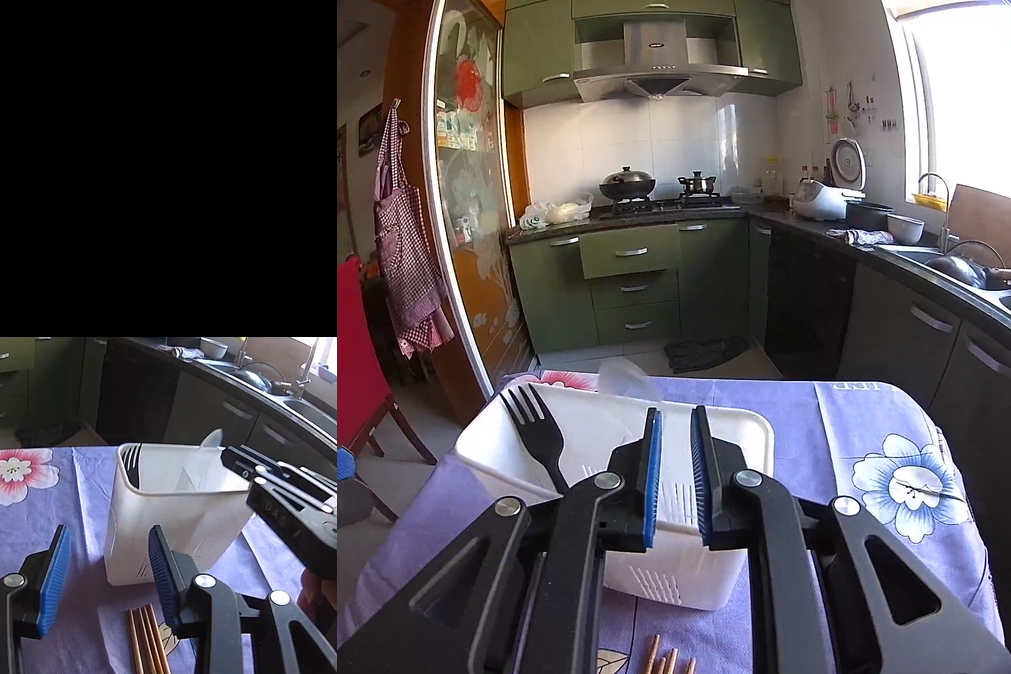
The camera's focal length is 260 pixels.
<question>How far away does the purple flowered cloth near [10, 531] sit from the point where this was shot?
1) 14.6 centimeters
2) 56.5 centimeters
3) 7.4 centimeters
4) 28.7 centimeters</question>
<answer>4</answer>
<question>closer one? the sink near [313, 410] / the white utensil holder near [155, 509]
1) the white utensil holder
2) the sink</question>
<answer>1</answer>
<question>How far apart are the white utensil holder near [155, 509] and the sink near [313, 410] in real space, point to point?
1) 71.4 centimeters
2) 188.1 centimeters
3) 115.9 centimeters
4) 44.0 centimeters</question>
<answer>3</answer>
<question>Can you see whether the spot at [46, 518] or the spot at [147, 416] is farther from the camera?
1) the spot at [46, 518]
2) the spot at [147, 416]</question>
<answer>2</answer>
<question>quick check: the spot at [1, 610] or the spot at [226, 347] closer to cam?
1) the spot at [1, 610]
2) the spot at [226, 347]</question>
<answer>1</answer>
